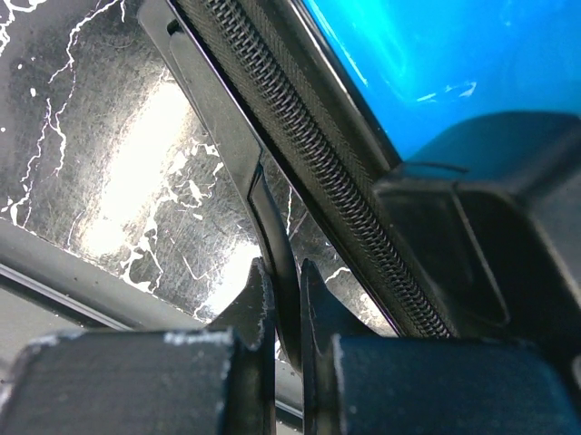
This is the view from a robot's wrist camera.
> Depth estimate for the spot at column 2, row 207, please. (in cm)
22.4
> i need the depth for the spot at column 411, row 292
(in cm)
11.2
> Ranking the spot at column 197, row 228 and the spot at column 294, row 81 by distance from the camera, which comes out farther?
spot at column 197, row 228
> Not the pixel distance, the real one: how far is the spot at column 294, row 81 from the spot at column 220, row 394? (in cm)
8.3
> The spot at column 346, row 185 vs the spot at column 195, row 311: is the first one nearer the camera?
yes
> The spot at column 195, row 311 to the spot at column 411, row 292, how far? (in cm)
17.4
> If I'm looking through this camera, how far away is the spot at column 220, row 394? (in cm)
3.8
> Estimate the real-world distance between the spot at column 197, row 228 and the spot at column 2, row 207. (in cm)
12.4
